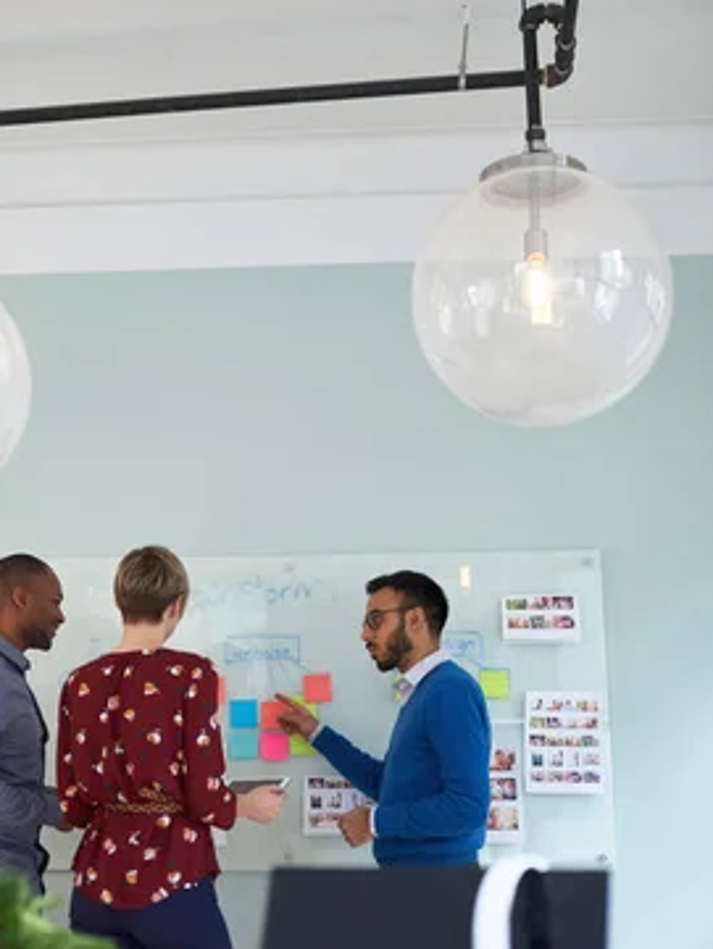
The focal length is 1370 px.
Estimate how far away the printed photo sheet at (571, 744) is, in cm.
363.9
